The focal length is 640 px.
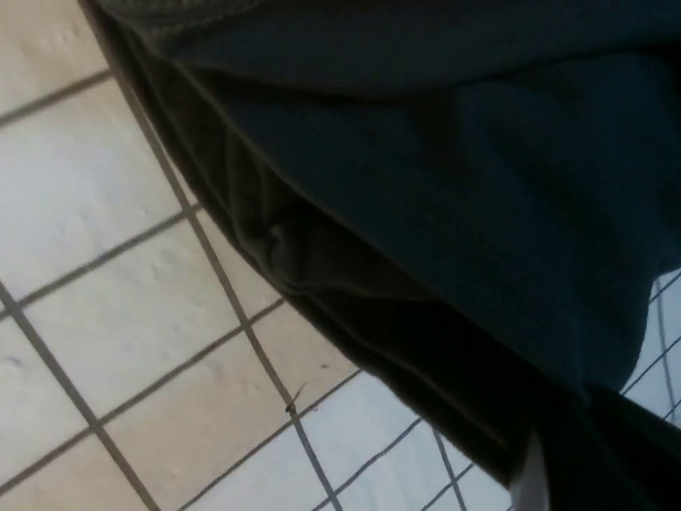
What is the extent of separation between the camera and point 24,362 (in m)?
0.153

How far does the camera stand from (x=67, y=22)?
14.2 cm

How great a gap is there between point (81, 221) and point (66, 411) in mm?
50

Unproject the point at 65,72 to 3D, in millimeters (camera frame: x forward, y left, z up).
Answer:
(144, 62, 41)

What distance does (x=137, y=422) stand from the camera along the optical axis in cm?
17.3

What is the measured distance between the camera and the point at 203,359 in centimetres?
18.0

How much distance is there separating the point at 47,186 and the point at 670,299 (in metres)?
0.276

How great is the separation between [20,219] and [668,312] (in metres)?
0.283

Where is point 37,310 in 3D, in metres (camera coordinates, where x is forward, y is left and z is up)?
(0.152, 0.072, -0.013)

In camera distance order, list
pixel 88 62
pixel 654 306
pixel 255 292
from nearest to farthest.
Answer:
pixel 88 62 < pixel 255 292 < pixel 654 306

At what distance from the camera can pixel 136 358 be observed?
0.168 m

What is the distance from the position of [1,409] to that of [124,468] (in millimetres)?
38

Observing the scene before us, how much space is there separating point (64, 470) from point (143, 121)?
92mm

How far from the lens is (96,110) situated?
0.150m

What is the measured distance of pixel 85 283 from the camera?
15.7cm

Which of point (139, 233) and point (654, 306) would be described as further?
point (654, 306)

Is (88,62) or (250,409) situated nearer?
(88,62)

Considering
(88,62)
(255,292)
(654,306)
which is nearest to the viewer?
(88,62)

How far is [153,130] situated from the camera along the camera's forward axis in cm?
15.7

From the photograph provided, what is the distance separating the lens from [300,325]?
19.8 centimetres

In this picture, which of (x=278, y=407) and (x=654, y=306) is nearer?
(x=278, y=407)

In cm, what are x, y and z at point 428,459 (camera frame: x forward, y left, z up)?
(24.1, -3.3, -7.7)
